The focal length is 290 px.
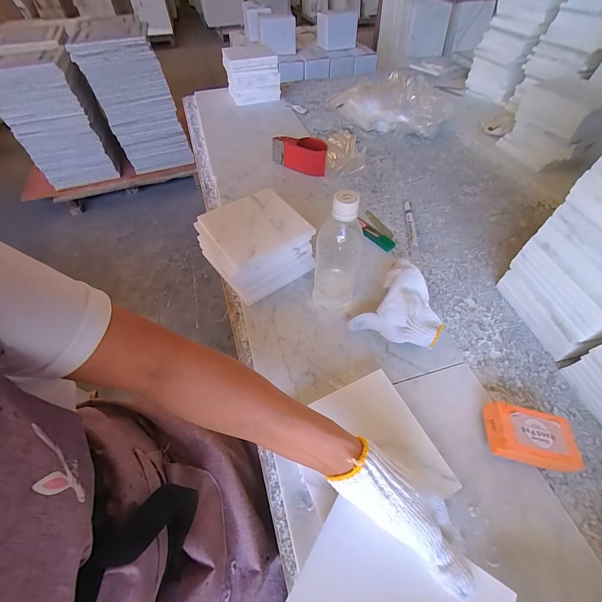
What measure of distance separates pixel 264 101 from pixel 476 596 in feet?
4.088

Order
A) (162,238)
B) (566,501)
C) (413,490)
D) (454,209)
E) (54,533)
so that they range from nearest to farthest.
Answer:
(54,533)
(413,490)
(566,501)
(454,209)
(162,238)

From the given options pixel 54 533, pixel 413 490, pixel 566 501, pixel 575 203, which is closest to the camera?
pixel 54 533

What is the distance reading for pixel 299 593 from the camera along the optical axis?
0.842 feet

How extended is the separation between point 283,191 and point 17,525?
2.186 feet

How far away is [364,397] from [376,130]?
2.664 ft

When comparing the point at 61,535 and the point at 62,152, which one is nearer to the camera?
the point at 61,535

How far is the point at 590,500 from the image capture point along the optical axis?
0.342 m

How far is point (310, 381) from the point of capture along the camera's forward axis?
16.45 inches

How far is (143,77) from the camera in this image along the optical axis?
1509mm

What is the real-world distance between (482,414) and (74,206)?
7.568 feet

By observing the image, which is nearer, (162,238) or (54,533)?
(54,533)

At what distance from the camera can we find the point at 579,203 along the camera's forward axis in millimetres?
371

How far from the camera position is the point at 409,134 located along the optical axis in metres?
0.839

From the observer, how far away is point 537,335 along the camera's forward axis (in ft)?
1.552

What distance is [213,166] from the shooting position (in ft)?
2.610

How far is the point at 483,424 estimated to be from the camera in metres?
0.380

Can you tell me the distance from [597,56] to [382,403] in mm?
1053

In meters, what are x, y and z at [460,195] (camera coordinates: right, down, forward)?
(0.383, -0.252, 0.692)

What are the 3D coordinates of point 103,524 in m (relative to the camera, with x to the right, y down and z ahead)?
(-0.191, 0.216, 0.280)

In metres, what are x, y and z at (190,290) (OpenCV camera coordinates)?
(-0.582, -0.055, 1.524)

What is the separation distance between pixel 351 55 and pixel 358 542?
2.412 metres

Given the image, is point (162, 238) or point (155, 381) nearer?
point (155, 381)
